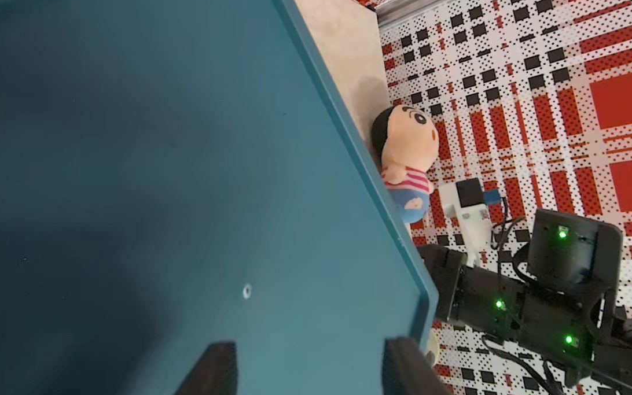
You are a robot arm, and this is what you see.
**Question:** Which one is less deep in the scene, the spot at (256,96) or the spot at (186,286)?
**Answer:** spot at (186,286)

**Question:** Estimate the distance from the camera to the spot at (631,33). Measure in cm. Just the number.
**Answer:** 54.6

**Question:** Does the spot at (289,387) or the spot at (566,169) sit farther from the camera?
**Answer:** spot at (566,169)

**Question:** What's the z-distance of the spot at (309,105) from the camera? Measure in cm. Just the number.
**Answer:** 15.8

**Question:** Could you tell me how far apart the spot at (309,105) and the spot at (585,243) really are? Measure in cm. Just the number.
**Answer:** 31.5

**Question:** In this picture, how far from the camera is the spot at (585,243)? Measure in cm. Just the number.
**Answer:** 35.4

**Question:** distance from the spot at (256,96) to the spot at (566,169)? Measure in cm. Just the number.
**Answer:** 62.7

